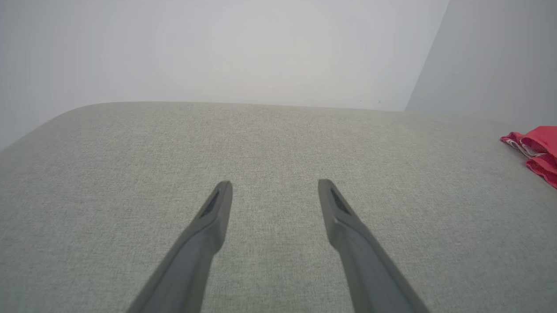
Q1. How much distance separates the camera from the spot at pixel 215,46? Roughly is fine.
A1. 22 in.

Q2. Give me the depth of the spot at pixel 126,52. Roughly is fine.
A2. 21 in.

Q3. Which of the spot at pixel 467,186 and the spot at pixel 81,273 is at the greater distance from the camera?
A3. The spot at pixel 467,186.

